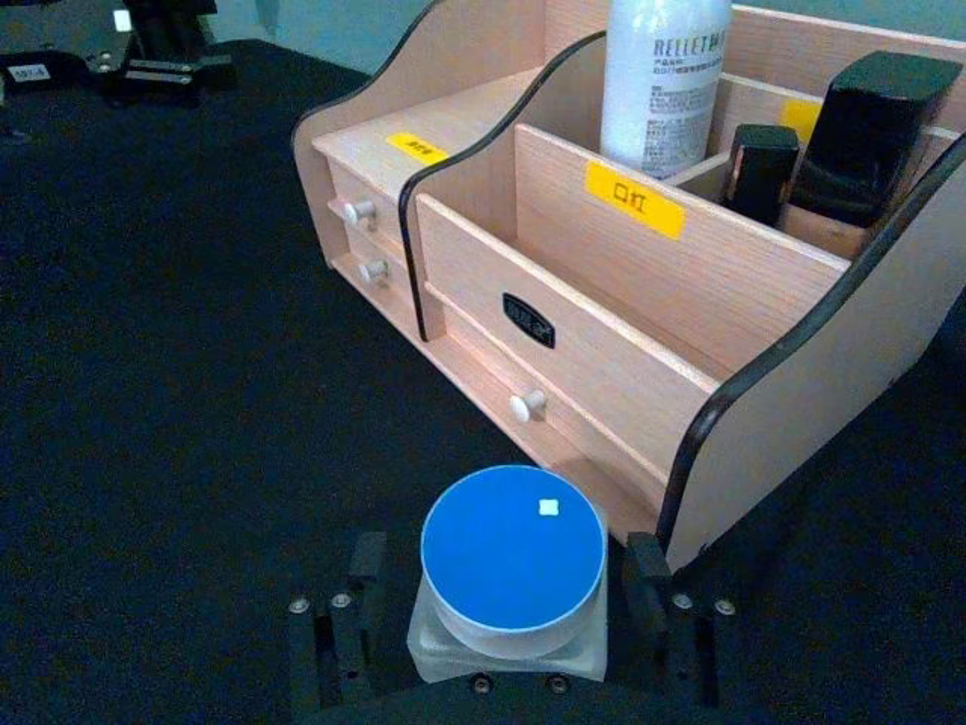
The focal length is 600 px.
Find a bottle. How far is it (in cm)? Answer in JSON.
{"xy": [666, 44], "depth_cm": 21.0}
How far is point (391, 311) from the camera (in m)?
0.340
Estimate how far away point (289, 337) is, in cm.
34.0
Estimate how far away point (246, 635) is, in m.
0.219
